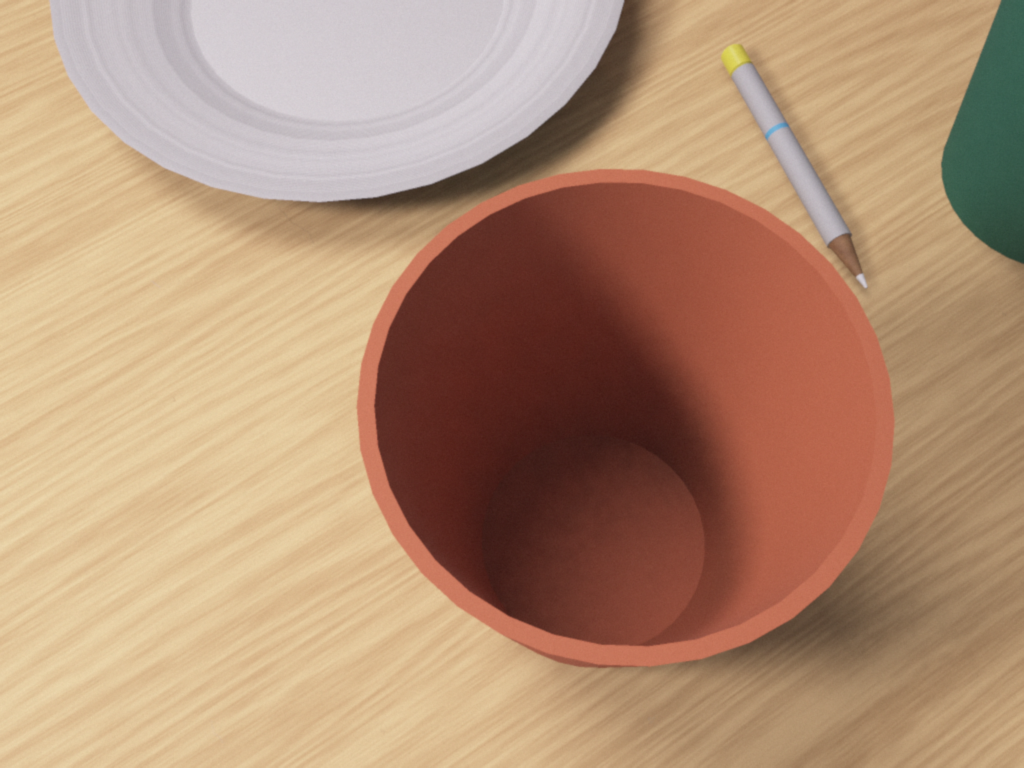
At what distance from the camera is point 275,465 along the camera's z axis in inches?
11.10

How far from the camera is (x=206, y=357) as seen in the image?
29.5 centimetres

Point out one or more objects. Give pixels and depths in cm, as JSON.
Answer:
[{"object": "pen", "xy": [792, 158], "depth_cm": 30.9}]

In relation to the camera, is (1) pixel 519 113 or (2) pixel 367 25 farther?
(2) pixel 367 25

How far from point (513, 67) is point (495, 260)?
13.9cm

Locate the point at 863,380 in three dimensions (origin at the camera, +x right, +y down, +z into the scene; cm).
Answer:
(6.1, -0.1, 17.9)

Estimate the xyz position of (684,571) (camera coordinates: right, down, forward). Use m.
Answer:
(0.044, 0.048, 0.264)

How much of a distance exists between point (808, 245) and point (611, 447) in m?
0.10

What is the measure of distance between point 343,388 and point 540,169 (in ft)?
0.30

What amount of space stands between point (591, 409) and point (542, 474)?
0.075 feet

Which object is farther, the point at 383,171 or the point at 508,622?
the point at 383,171

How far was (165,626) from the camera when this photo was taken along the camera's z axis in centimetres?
26.5

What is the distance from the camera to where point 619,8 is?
0.32 metres

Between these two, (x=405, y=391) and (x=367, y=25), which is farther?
(x=367, y=25)

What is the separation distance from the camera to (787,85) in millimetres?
329

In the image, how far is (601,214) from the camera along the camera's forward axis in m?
0.20

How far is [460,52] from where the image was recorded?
13.04 inches

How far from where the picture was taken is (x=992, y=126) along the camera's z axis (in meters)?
0.27
